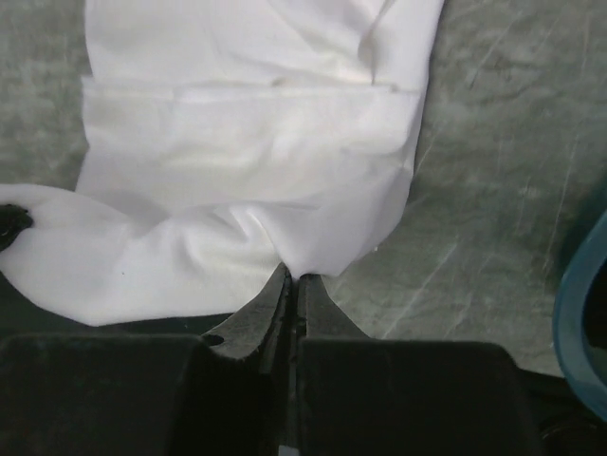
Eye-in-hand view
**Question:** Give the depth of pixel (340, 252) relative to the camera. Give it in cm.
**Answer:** Depth: 15.6 centimetres.

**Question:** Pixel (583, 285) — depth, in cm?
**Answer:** Looks like 17.4 centimetres.

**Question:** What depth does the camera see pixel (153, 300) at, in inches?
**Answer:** Approximately 6.1 inches.

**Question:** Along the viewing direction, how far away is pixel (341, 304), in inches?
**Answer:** Approximately 11.1 inches.

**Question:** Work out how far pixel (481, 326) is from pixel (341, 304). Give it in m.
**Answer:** It's about 0.102 metres.

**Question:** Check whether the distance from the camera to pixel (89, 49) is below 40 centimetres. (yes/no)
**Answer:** yes

